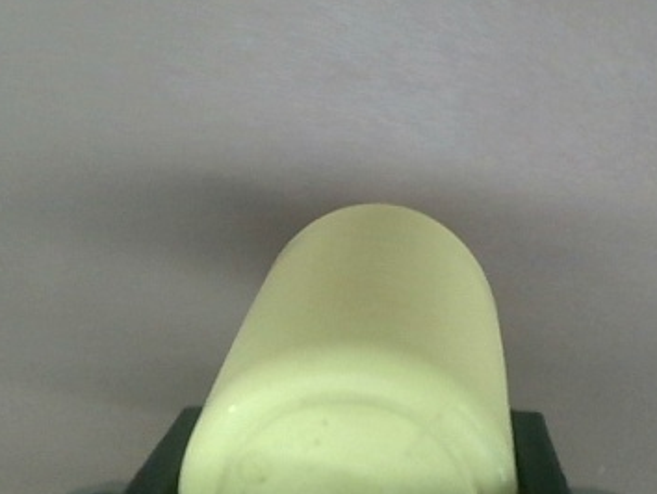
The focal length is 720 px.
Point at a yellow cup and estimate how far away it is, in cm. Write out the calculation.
Location: (349, 487)
Opposite edges: (201, 416), (507, 416)
Size in pixels = 507 − 201 = 306 px
Physical size ≈ 5.6 cm
Distance from the camera = focal length × physical size ÷ size in pixels = 720 × 5.6 ÷ 306 = 13.2 cm
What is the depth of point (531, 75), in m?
0.241
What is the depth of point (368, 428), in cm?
12.4
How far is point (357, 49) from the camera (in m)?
0.239
